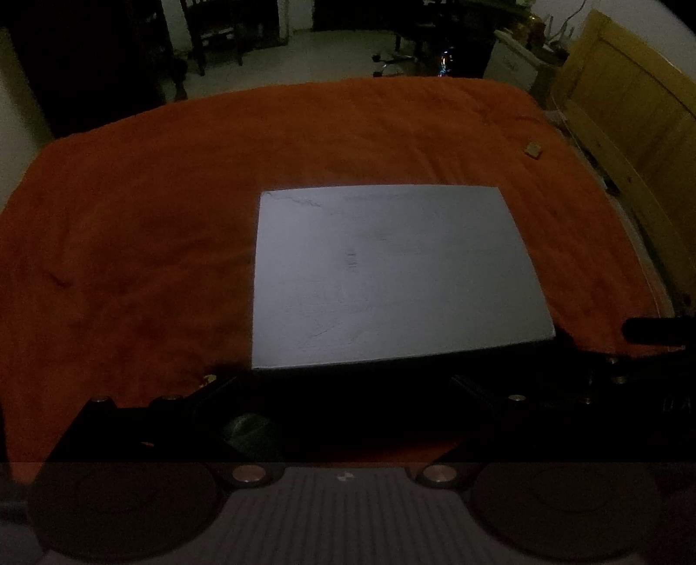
lens-to-surface at x=501, y=69 distance: 41 inches
depth of the surface at x=591, y=244: 22 inches
the surface at x=175, y=281-to-surface at x=345, y=143 depth gap: 7 inches
the surface at x=319, y=141 camera depth: 26 inches
estimated depth of the surface at x=494, y=55: 41 inches
